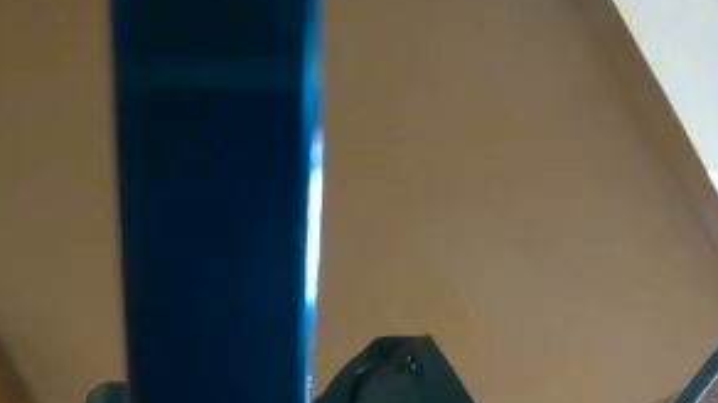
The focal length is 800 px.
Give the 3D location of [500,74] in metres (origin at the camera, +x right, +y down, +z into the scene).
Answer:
(0.143, -0.132, 0.877)

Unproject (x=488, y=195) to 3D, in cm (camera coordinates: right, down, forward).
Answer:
(13.2, -0.6, 88.0)

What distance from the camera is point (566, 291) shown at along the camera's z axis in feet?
2.901

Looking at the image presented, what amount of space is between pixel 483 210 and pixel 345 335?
0.655 ft

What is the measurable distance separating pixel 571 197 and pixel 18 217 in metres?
0.630

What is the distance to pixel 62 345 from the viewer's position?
0.929 m

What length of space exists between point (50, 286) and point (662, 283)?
2.252ft

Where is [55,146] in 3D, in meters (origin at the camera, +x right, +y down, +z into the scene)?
(-0.365, -0.067, 0.919)

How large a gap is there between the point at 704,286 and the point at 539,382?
19.4 cm

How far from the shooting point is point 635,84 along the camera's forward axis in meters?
0.880

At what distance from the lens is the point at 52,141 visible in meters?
0.918

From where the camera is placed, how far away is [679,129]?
882 mm

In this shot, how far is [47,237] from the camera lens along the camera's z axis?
3.025ft

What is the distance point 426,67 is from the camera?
874 mm

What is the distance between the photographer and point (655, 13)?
74.98 inches

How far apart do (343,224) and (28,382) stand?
1.406ft

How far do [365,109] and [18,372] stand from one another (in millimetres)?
514

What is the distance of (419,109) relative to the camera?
0.875 meters
